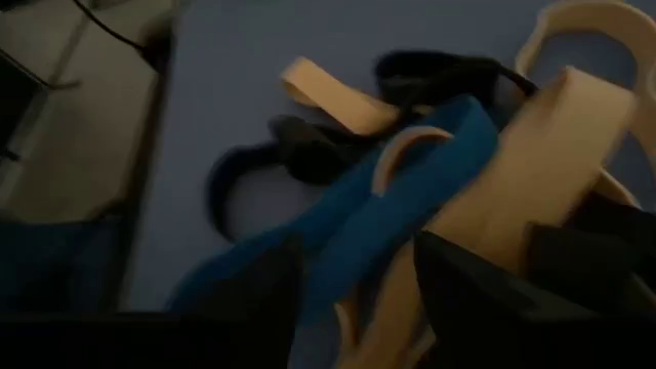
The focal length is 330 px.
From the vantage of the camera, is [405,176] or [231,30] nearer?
[405,176]

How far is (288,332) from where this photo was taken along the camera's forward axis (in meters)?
0.08

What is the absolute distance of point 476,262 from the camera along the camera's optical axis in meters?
0.08

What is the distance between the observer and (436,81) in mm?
140

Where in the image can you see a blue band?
(338, 241)

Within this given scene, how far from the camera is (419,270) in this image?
9.9 centimetres

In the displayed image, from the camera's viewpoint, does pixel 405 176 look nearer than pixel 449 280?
No

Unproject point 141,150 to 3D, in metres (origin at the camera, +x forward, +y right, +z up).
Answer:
(0.205, -0.117, 0.023)

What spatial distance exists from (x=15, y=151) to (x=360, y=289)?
2.38 metres

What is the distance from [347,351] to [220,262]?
0.202 ft

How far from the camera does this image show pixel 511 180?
0.330ft

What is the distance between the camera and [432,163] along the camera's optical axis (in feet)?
0.36

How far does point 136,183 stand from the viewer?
192mm

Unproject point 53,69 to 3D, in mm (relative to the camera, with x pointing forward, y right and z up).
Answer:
(2141, -1794, 762)

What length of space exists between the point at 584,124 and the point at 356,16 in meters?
0.15

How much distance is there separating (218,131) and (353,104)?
0.09 meters

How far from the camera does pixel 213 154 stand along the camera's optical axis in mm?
184

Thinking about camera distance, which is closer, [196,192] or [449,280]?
[449,280]
